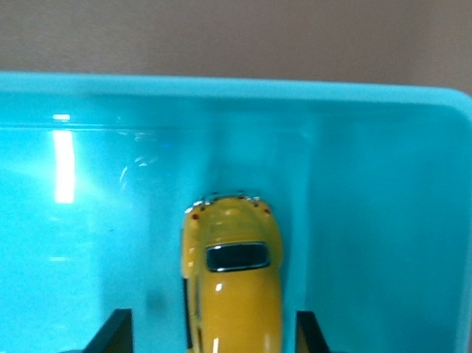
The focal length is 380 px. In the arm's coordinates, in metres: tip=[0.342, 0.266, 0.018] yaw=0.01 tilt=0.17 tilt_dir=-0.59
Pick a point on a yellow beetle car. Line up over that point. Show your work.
Yellow beetle car: at (231, 257)
Spot straight below the gripper: (214, 326)
Gap right in the picture ≈ 0.008 m
Gap up in the picture ≈ 0.034 m
Picture right, in the arm's axes = (cos(yaw), sin(yaw)) = (cos(0.01), sin(0.01)) = (1.000, 0.010)
Picture up, in the arm's axes = (-sin(yaw), cos(yaw)) = (-0.010, 1.000)
Move = gap right × picture right + gap up × picture up = 0.008 × (1.000, 0.010) + 0.034 × (-0.010, 1.000) = (0.008, 0.034) m
Goal = tip + move = (0.342, 0.266) + (0.008, 0.034) = (0.350, 0.300) m
Distance to move = √(0.008² + 0.034²) = 0.035 m
Lined up before moving (within 0.02 m)? 0.035 ≥ 0.02, so no
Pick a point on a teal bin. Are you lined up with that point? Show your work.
Teal bin: at (63, 179)
Spot straight below the gripper: (214, 326)
Gap right in the picture ≈ -0.061 m
Gap up in the picture ≈ 0.065 m
Picture right, in the arm's axes = (cos(yaw), sin(yaw)) = (cos(0.01), sin(0.01)) = (1.000, 0.010)
Picture up, in the arm's axes = (-sin(yaw), cos(yaw)) = (-0.010, 1.000)
Move = gap right × picture right + gap up × picture up = -0.061 × (1.000, 0.010) + 0.065 × (-0.010, 1.000) = (-0.062, 0.064) m
Goal = tip + move = (0.342, 0.266) + (-0.062, 0.064) = (0.280, 0.330) m
Distance to move = √((-0.062)² + 0.064²) = 0.089 m
Lined up (within 0.02 m)? 0.089 ≥ 0.02, so no
